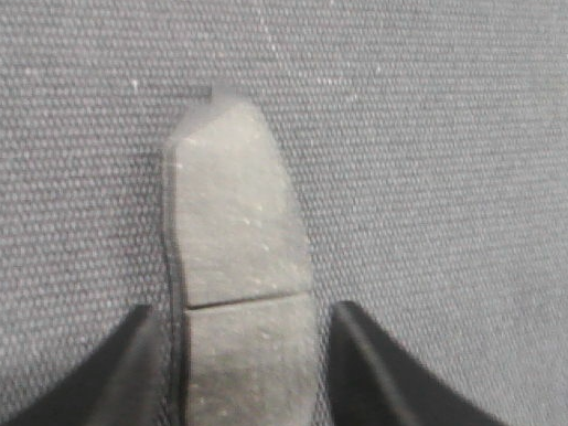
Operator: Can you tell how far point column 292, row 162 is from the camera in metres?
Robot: ~0.159 meters
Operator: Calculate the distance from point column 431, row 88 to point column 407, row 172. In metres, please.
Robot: ~0.029 meters
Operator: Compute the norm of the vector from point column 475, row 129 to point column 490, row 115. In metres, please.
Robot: ~0.008 meters
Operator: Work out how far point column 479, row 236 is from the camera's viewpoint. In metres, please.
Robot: ~0.182 meters
